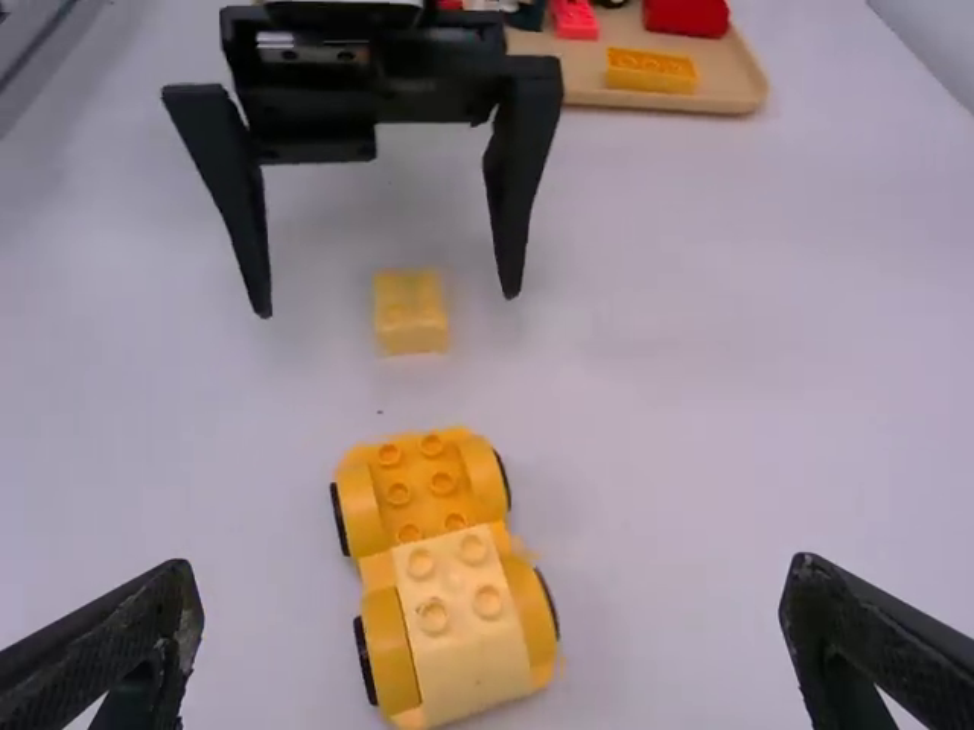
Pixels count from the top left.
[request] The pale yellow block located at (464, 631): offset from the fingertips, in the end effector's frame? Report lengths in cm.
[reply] The TCP reaches the pale yellow block located at (464, 631) after a tool-frame translation of 0.8 cm to the left, 6.6 cm down and 4.8 cm forward.
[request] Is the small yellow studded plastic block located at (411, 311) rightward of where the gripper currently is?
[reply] No
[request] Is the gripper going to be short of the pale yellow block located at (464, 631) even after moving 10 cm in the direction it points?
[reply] No
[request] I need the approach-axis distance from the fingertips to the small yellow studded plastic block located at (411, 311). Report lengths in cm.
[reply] Measured along the approach axis, the fingertips are short of the small yellow studded plastic block located at (411, 311) by 17.8 cm.
